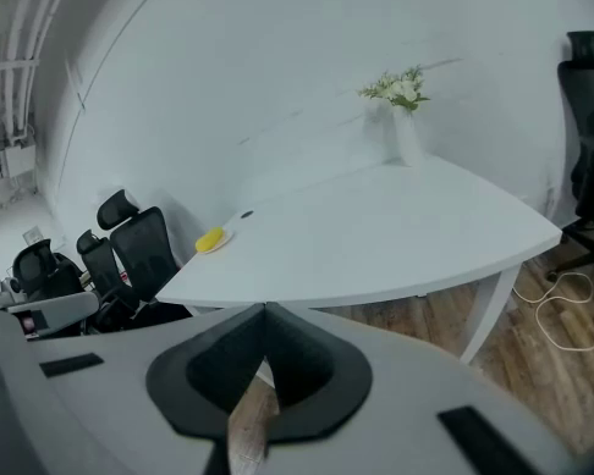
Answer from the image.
[request] Which has the larger depth value, the point at [136, 292] or the point at [319, 244]?
[reply] The point at [136, 292]
[request] What's the distance to the point at [121, 308] from the camera position?
[reply] 109.7 centimetres
[request] Give the 3D distance separating the point at [319, 244] and the point at [351, 132].
[reply] 52.9 centimetres
[request] distance camera the point at [285, 260]
[reply] 41.7 centimetres
